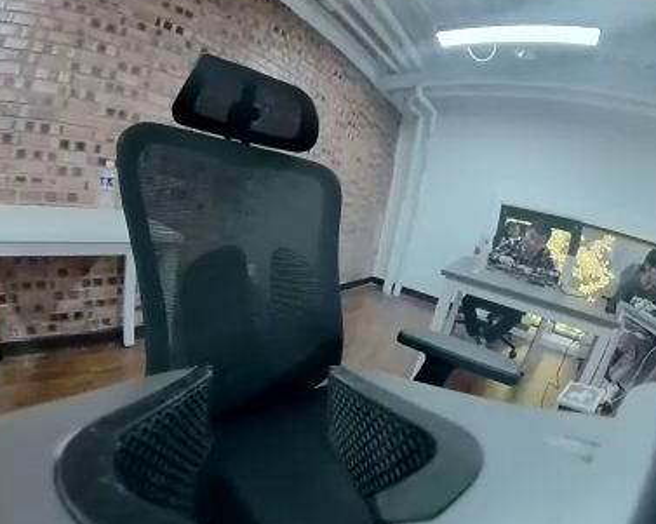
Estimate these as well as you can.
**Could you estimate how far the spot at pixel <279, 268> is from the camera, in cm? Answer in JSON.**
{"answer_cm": 51.1}

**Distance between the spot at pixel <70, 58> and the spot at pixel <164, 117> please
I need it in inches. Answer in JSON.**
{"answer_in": 21.2}

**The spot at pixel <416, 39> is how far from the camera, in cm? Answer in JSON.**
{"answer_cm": 210.0}

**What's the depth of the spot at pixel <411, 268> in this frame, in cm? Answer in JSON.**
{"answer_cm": 322.2}

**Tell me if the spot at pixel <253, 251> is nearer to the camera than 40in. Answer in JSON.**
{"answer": true}

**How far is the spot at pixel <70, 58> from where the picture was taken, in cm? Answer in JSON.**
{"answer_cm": 57.8}

